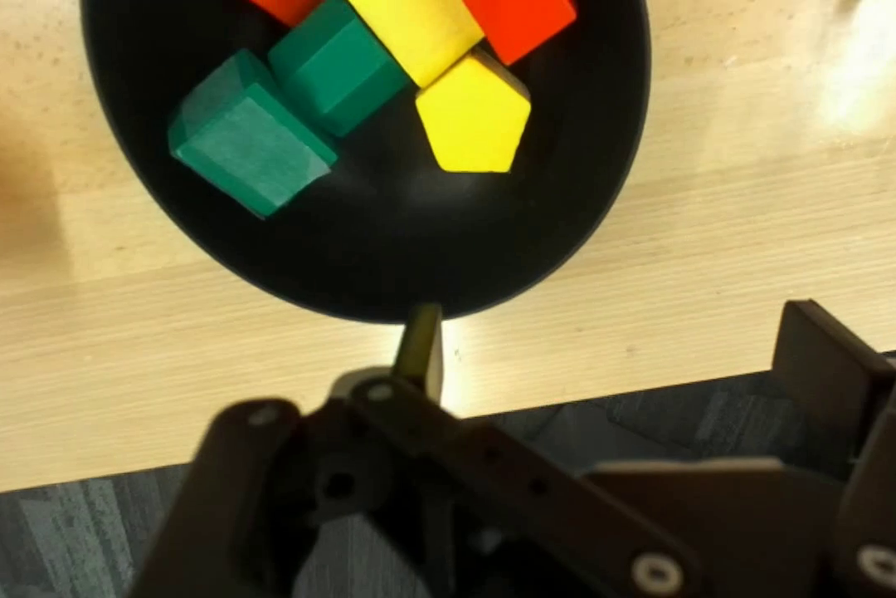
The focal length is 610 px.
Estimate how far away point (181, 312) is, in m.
0.310
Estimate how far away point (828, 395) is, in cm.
13.7
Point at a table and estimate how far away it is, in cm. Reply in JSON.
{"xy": [689, 319], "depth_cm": 31.4}
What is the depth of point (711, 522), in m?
0.084
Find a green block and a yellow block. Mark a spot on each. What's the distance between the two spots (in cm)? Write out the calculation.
Green block: pixel (252, 159), depth ≈ 21.4 cm
Yellow block: pixel (415, 33), depth ≈ 21.0 cm
Difference across the image ≈ 7.2 cm
Depth difference = 21.4 − 21.0 = 0.4 cm
Straight-line distance = √(difference across the image² + depth difference²) = √(7.2² + 0.4²) = 7.2 cm
